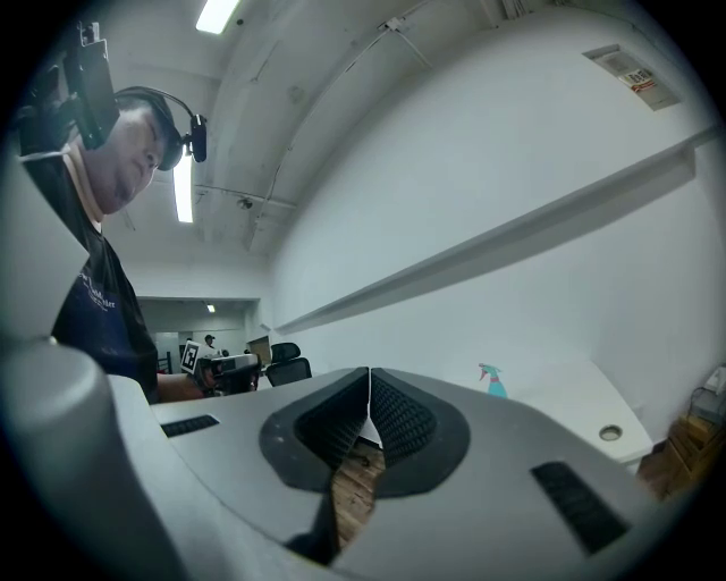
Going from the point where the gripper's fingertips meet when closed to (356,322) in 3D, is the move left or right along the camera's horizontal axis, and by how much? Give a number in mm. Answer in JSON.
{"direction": "left", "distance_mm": 86}

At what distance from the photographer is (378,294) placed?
129.7 cm

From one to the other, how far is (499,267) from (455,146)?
0.681 m

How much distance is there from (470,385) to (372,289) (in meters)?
0.920

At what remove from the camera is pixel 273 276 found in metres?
2.858

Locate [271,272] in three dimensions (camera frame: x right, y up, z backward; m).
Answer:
(-1.811, 0.253, -2.993)

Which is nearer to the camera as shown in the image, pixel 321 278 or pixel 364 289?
pixel 364 289

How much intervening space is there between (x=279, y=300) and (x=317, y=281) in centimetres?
129.8

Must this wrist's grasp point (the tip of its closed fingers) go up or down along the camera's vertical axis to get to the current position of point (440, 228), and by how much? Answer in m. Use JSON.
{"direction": "up", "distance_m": 0.341}

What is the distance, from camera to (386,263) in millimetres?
1035

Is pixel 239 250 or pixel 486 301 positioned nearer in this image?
pixel 486 301

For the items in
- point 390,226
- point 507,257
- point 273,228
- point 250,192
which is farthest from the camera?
point 273,228

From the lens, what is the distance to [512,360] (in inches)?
25.59

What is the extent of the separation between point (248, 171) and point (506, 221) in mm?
2665

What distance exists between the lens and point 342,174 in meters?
1.445

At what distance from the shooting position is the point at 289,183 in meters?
1.882

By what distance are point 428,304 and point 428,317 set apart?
7.6 centimetres

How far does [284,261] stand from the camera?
2442mm

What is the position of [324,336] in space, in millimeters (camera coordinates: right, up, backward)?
(-474, -561, -1843)

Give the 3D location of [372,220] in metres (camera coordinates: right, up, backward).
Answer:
(0.035, 0.451, -1.134)

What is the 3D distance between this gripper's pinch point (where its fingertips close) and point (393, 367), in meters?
1.209

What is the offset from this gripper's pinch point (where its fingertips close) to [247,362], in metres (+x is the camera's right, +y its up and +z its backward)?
(-0.214, -0.088, -0.157)

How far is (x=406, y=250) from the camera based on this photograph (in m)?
0.933

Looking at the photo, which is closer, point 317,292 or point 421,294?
point 421,294

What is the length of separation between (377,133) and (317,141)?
73.1 cm

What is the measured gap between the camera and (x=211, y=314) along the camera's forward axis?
4.696 meters

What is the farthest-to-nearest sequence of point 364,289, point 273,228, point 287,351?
1. point 273,228
2. point 287,351
3. point 364,289
